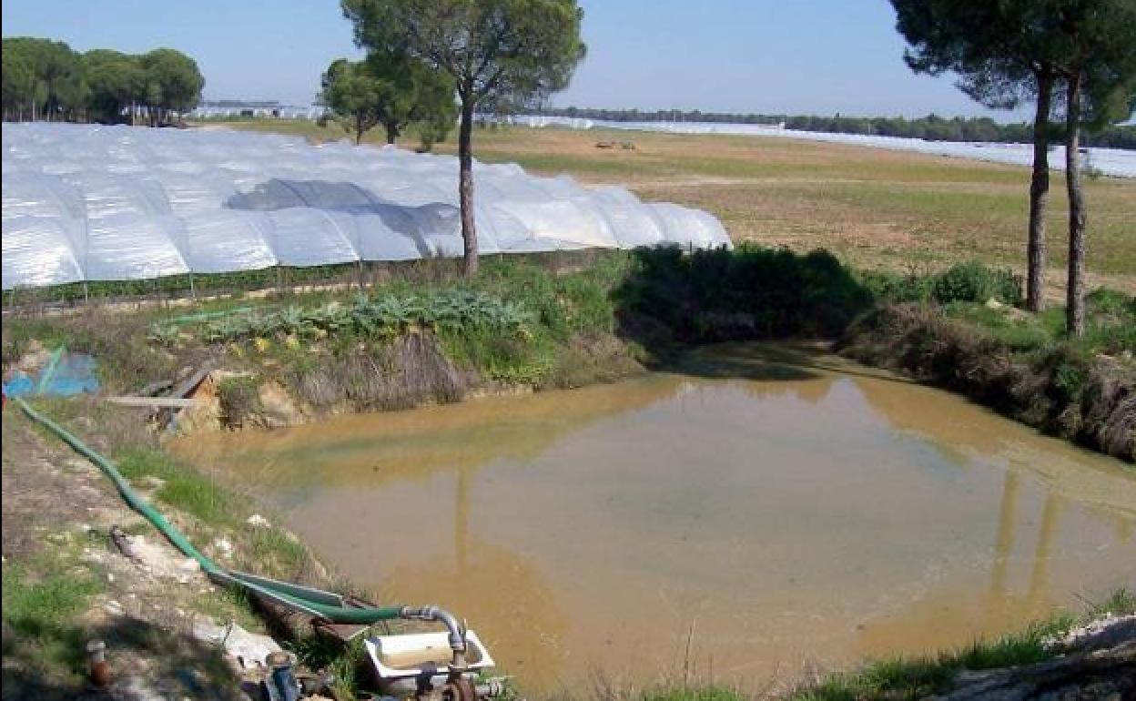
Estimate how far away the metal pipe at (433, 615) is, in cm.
579.7
